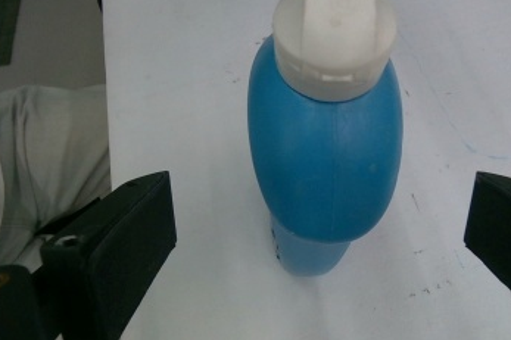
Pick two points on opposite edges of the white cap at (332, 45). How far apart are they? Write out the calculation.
Actual span ≈ 2.9 cm
Opposite edges: (274, 45), (390, 45)
Span in pixels = 390 - 274 = 116 px
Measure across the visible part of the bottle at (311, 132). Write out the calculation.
Actual span ≈ 4.8 cm
Opposite edges: (249, 132), (401, 132)
Span in pixels = 401 - 249 = 152 px
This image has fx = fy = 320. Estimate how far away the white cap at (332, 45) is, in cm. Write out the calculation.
Depth = focal length × actual span / span in pixels = 320 × 2.9 / 116 = 8.0 cm
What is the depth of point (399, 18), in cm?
34.4
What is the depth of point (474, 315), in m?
0.226
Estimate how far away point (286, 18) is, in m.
0.080
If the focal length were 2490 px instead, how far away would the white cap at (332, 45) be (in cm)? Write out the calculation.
Depth = focal length × actual span / span in pixels = 2490 × 2.9 / 116 = 62.2 cm
